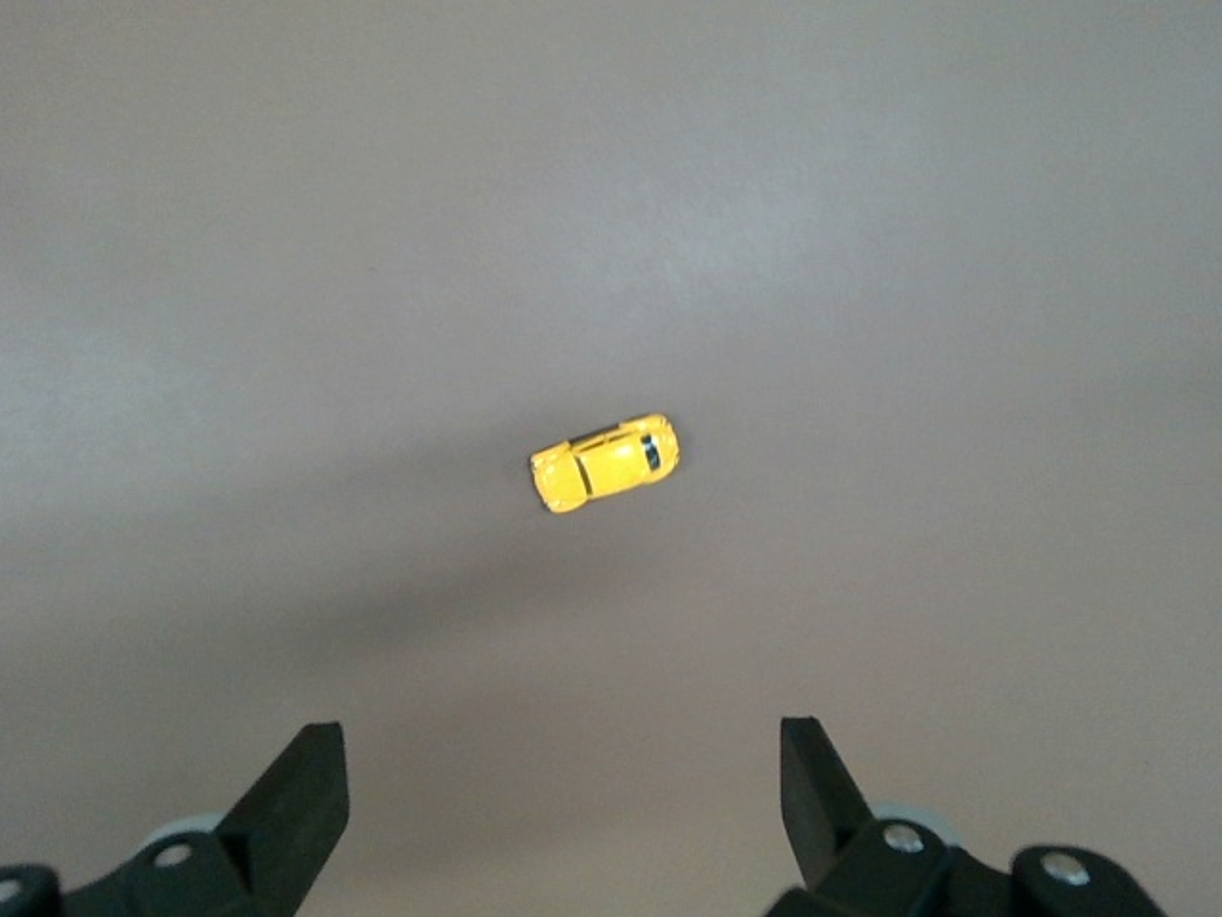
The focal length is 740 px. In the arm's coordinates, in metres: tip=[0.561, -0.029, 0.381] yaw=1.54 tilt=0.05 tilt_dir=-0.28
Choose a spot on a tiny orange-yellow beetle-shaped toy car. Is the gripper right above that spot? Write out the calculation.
Tiny orange-yellow beetle-shaped toy car: pixel (604, 465)
Going straight down, the gripper lands at: (601, 459)
Gap right in the picture ~ 0.002 m
Gap up in the picture ~ -0.004 m
Picture right, in the arm's axes = (cos(yaw), sin(yaw)) = (cos(1.54), sin(1.54)) = (0.031, 1.000)
Picture up, in the arm's axes = (-sin(yaw), cos(yaw)) = (-1.000, 0.031)
Move = gap right * picture right + gap up * picture up = 0.002 * (0.031, 1.000) + (-0.004) * (-1.000, 0.031) = (0.004, 0.002) m
Target = tip + move = (0.561, -0.029) + (0.004, 0.002) = (0.565, -0.027) m
Distance to move = sqrt(0.004**2 + 0.002**2) = 0.004 m
Lined up (within 0.02 m)? 0.004 < 0.02, so yes
